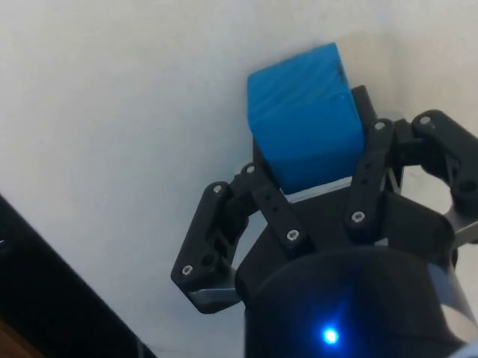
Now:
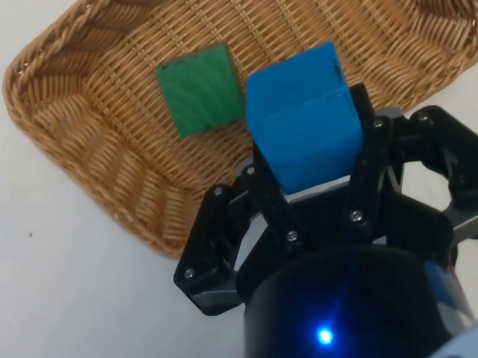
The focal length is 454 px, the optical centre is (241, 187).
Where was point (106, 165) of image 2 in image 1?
out of view
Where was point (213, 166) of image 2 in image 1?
out of view
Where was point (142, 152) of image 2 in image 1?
out of view
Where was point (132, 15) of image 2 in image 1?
out of view
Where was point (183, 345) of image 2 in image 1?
out of view
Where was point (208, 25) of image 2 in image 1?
out of view
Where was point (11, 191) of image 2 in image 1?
out of view
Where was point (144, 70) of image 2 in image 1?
out of view
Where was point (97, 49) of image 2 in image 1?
out of view
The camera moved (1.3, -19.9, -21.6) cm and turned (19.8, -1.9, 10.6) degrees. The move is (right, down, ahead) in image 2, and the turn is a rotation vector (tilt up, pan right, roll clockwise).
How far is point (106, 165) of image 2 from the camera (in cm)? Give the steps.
In image 1: out of view, so can't triangulate
Depth by eye ≈ 35.2 cm
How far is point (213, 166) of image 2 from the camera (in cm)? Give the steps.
In image 1: out of view, so can't triangulate
Depth by eye ≈ 37.9 cm
